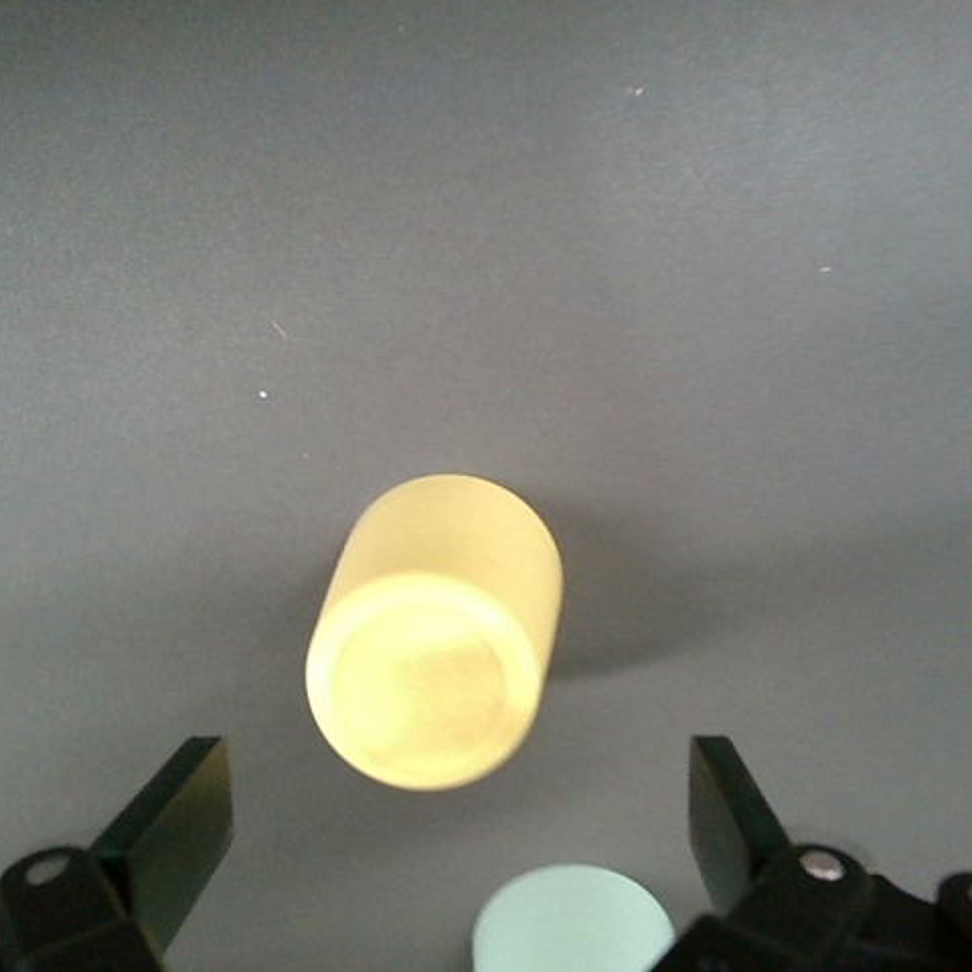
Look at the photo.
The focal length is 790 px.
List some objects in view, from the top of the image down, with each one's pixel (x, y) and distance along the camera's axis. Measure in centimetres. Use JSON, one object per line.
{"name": "yellow plastic cup", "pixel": [432, 642], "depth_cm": 18.6}
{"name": "light green cup", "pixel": [557, 918], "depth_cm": 27.4}

